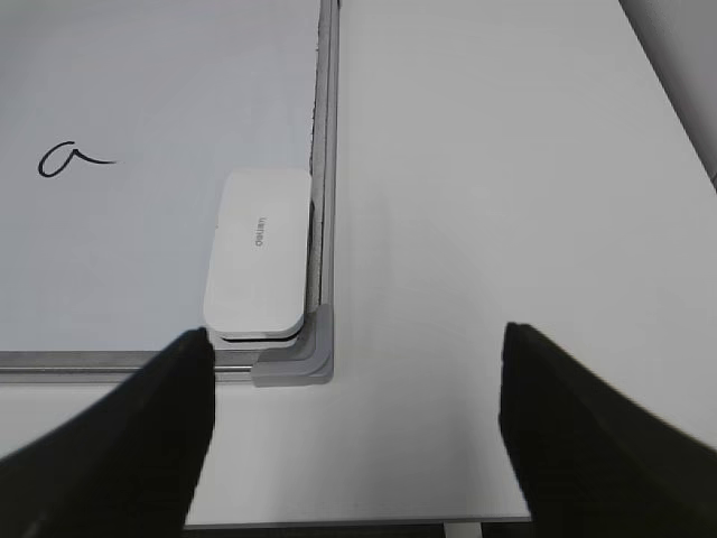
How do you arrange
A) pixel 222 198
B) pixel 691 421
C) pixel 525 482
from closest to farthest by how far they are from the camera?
1. pixel 525 482
2. pixel 691 421
3. pixel 222 198

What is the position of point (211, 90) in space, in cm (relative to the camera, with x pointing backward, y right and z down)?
(-47.9, -13.0, -13.7)

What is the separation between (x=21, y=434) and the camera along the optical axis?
31.4cm

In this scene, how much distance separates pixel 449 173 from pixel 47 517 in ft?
1.28

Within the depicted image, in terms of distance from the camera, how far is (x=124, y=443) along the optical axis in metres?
0.08

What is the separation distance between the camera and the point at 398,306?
359mm

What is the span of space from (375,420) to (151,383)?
24.1 centimetres

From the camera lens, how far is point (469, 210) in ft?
1.33

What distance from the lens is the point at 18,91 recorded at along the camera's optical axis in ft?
1.58

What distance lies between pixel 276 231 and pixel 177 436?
27.3cm

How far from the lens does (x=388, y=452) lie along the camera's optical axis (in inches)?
12.10

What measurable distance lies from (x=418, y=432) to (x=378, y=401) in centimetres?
2.9

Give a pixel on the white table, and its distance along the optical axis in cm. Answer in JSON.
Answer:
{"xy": [493, 168], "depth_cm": 42.8}

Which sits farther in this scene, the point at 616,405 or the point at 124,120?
the point at 124,120

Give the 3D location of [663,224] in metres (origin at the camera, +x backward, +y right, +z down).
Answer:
(-0.394, 0.215, -0.017)

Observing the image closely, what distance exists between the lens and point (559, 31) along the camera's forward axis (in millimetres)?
528

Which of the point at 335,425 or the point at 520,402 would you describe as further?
the point at 335,425

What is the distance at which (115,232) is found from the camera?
1.282ft
